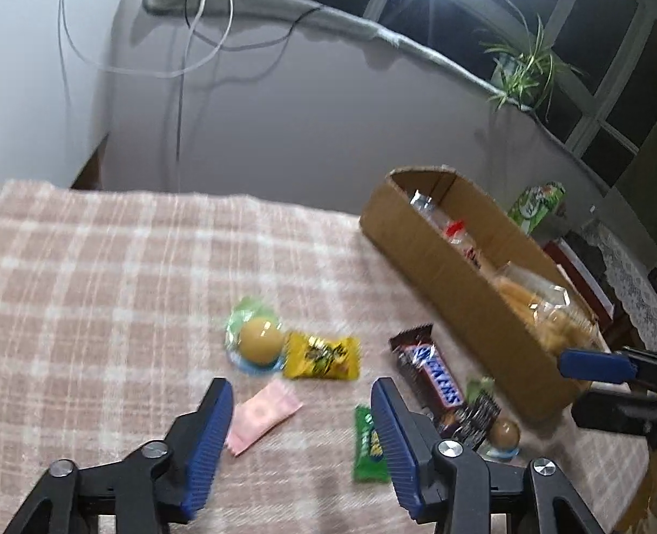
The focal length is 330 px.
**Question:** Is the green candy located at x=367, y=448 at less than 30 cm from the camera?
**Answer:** yes

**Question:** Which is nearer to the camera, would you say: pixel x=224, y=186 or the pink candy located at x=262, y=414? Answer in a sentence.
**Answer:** Looking at pixel x=224, y=186 and the pink candy located at x=262, y=414, the camera sits closer to the pink candy located at x=262, y=414.

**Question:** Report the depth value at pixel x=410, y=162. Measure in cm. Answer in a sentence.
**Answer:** The distance between the lens and pixel x=410, y=162 is 73.6 cm.

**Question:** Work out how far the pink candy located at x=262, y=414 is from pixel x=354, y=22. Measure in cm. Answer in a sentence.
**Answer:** The direct distance between the pink candy located at x=262, y=414 and pixel x=354, y=22 works out to 61.6 cm.

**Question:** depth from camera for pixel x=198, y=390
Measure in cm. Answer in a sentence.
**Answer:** The estimated depth of pixel x=198, y=390 from the camera is 15.5 cm.

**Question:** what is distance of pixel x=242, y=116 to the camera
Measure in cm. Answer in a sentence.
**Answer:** The camera is separated from pixel x=242, y=116 by 57.8 cm.

